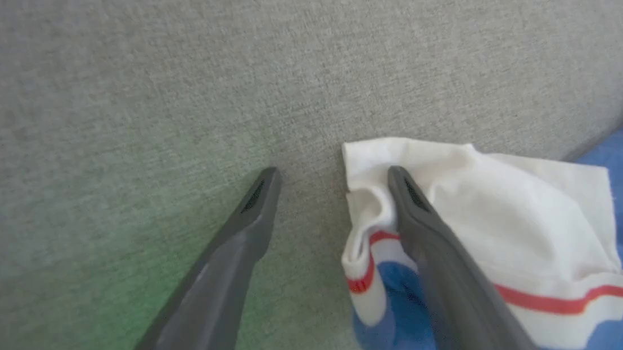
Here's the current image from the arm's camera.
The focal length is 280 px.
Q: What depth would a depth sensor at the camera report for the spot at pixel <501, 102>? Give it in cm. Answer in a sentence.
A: The distance between the lens and the spot at pixel <501, 102> is 11.1 centimeters.
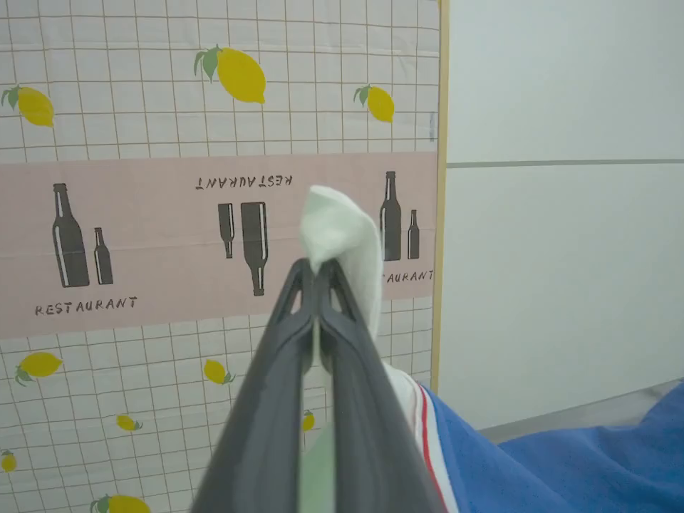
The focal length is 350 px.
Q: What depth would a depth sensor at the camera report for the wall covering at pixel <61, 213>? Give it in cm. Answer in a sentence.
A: The distance between the lens and the wall covering at pixel <61, 213> is 52.5 centimeters.
